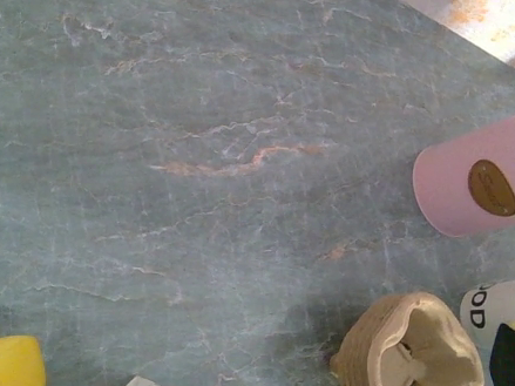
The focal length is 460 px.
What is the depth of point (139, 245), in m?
0.34
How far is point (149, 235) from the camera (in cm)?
34.4
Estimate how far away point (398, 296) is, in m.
0.36
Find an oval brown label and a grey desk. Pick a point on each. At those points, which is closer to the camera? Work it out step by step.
Oval brown label: at (493, 188), depth ≈ 42.0 cm
Grey desk: at (124, 127), depth ≈ 35.6 cm
Depths: 35.6 < 42.0
Closer: grey desk
